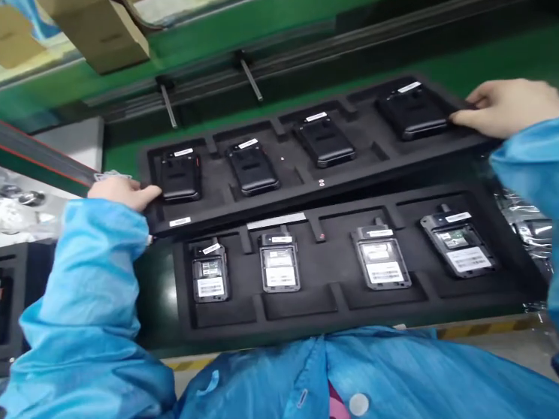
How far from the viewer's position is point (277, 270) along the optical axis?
13.86 inches

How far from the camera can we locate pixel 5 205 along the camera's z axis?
49.3cm

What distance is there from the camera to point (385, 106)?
391 mm

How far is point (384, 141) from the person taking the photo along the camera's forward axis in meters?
0.349

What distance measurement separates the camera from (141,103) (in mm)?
706

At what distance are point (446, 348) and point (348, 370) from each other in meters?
0.103

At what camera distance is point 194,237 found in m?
0.383

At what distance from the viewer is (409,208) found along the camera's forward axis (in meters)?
0.378

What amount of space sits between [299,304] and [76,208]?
0.331 m

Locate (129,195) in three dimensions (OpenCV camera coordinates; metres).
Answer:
(-0.204, -0.024, 0.309)

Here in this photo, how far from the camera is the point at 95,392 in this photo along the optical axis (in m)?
0.153

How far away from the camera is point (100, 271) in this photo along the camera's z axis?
0.240 meters

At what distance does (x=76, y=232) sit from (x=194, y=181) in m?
0.175

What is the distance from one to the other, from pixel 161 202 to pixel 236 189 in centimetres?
11.6

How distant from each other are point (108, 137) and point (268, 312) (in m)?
0.867

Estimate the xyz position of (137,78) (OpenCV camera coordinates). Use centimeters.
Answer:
(-48.3, -57.5, 84.1)

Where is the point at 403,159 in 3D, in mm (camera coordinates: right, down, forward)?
(154, -80, 323)
